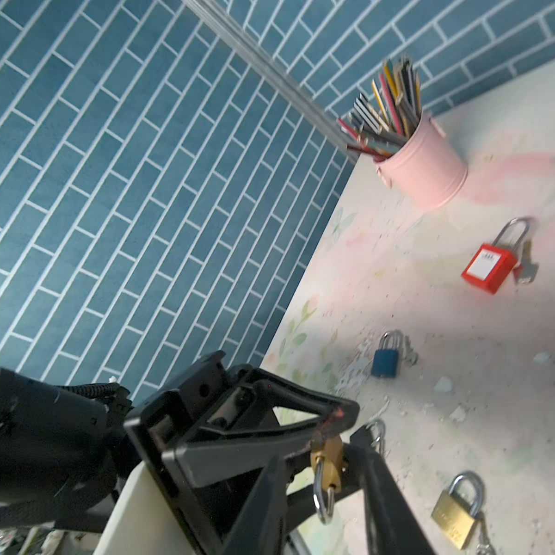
If the gripper swept sideways toward the brass padlock near <455, 515>, which of its sides, right or left, would the gripper reach first, as seen from the camera?
=> left
If the true camera distance of the brass padlock near <455, 515> were mistakenly recorded as the distance of the blue padlock near <387, 355>, would the recorded value for the blue padlock near <387, 355> be too low or too high?
=> too low
